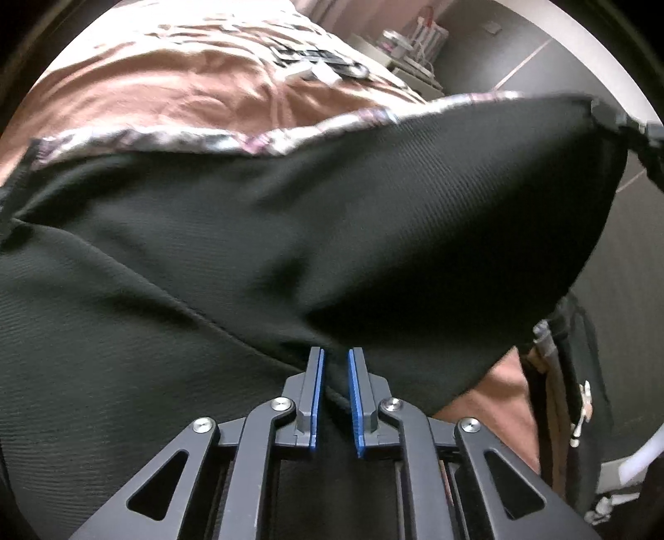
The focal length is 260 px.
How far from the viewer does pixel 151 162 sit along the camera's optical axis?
11.2 cm

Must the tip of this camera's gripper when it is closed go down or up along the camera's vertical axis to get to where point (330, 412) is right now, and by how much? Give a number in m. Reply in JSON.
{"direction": "down", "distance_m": 0.020}

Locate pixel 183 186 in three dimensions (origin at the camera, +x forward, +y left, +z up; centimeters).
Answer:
(12.3, 9.0, 5.9)

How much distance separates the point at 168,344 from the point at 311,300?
7.0 cm

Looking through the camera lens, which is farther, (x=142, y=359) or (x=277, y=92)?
(x=277, y=92)

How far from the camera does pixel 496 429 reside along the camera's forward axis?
0.142 metres

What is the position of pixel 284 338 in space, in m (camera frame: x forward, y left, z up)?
(0.111, 0.022, -0.023)

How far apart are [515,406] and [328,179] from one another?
0.746 ft

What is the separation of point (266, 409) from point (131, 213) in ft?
0.407

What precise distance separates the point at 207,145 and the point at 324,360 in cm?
14.5

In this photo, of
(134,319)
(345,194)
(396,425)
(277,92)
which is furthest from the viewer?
(277,92)

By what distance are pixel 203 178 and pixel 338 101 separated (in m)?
0.127

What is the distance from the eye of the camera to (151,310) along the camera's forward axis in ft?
0.309

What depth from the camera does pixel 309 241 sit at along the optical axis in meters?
0.124

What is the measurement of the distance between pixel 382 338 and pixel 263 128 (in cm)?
15.8

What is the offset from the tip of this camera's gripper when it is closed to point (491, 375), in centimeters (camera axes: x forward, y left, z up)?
(2.2, -11.6, -3.0)

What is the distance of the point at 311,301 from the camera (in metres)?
0.117

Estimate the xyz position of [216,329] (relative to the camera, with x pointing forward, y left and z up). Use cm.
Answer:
(10.6, 5.3, -2.0)

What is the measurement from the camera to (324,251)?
0.394 ft

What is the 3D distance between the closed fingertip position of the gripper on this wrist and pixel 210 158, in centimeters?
13.9

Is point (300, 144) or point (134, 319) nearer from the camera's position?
point (134, 319)

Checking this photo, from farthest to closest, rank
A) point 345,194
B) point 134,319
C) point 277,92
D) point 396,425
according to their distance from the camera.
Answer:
point 277,92, point 345,194, point 134,319, point 396,425

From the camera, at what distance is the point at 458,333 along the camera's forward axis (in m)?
0.107

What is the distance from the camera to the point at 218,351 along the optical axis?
0.102 metres

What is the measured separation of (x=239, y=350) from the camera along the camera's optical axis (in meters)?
0.106

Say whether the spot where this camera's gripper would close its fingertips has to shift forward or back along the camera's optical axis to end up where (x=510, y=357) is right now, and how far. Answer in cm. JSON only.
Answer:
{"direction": "forward", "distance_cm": 4.1}

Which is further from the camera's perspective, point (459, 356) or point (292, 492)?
point (459, 356)
